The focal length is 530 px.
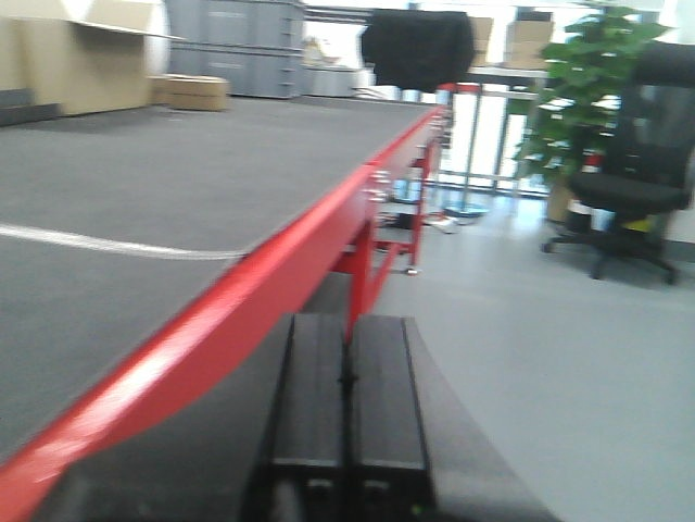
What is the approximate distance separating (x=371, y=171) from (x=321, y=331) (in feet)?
3.301

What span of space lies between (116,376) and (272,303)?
0.249 meters

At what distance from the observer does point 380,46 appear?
267.1 cm

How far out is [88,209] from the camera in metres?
0.734

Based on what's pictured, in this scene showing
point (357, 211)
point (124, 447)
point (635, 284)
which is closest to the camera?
point (124, 447)

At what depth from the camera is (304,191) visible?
2.932 feet

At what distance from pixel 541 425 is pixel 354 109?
1426 millimetres

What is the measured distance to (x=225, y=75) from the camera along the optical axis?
249.4 centimetres

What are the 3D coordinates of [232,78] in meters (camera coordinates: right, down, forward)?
(-0.490, -0.724, 2.504)

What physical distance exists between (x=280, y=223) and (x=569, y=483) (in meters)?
1.082

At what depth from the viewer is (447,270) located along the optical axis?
2.673 metres

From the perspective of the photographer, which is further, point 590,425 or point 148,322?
point 590,425

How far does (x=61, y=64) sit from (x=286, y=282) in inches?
47.28

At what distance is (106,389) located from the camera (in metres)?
0.324

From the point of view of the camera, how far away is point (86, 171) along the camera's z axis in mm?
948

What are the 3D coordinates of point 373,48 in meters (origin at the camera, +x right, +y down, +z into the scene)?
(0.172, -0.926, 2.683)

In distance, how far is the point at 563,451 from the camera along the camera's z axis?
4.709ft

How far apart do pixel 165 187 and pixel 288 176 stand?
0.748 ft

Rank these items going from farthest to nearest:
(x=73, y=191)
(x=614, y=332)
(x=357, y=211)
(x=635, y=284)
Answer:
(x=635, y=284) > (x=614, y=332) > (x=357, y=211) > (x=73, y=191)

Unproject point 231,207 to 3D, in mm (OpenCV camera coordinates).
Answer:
(-155, -40, 779)

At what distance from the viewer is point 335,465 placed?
0.077 m

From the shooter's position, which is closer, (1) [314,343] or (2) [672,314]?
(1) [314,343]
